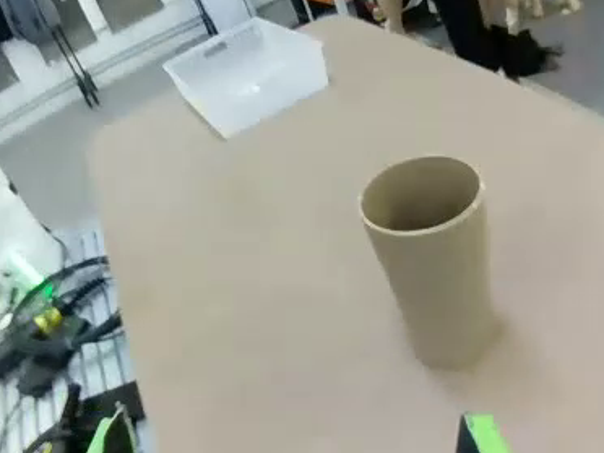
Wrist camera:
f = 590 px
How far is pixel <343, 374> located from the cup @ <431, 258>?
166 mm
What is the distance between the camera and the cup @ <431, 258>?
369 mm
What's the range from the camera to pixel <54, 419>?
743 mm
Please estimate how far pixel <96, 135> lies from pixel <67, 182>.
2013 mm
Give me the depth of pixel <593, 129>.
631 mm
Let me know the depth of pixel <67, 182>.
2920 mm
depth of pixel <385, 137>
751 mm
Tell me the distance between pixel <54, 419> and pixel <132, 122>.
573 mm
